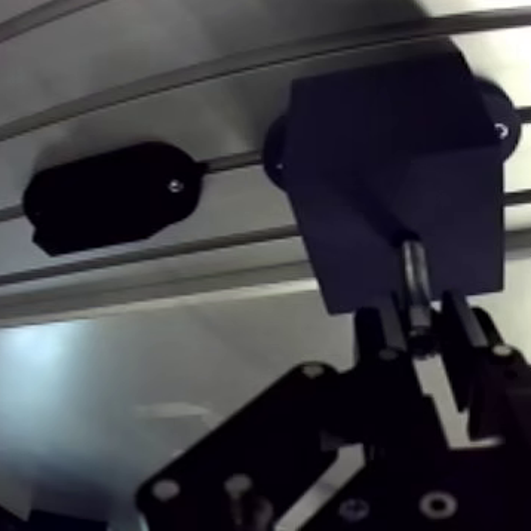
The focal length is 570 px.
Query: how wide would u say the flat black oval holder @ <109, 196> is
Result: 47 mm.
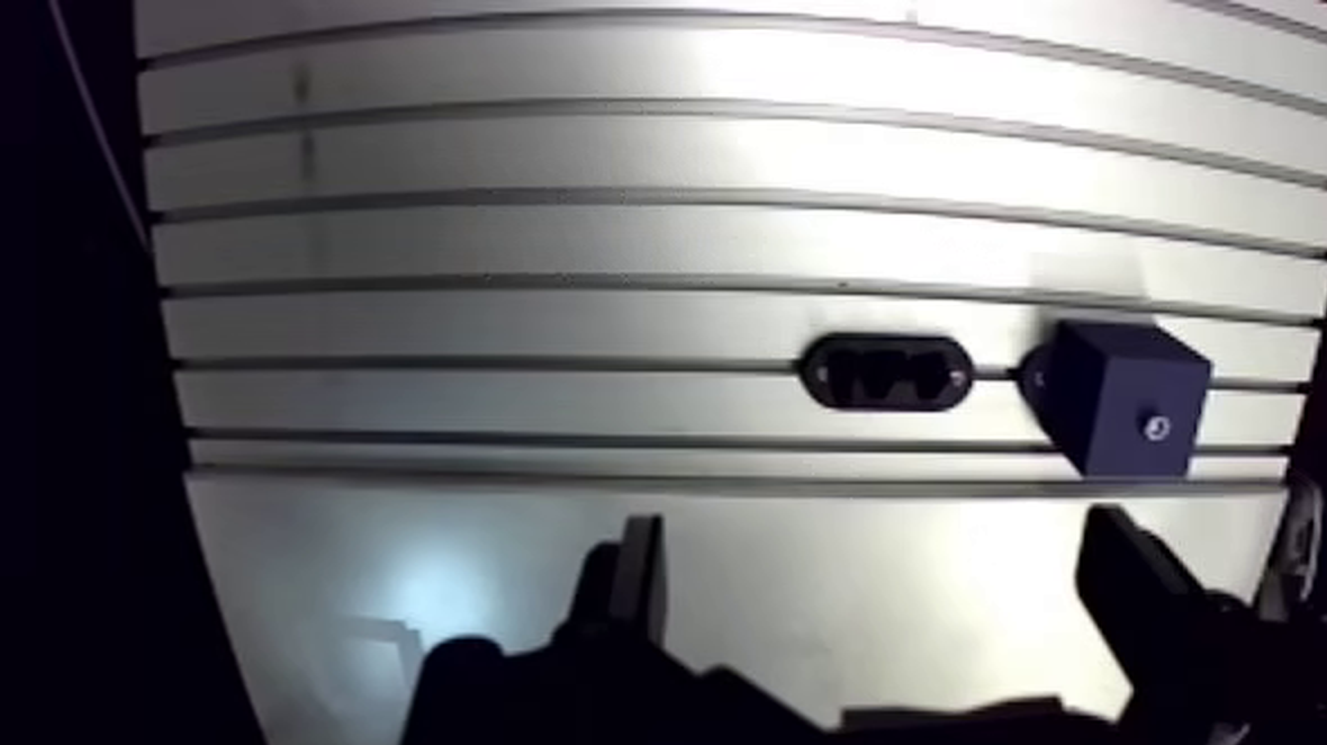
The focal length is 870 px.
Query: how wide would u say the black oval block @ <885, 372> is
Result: 45 mm.
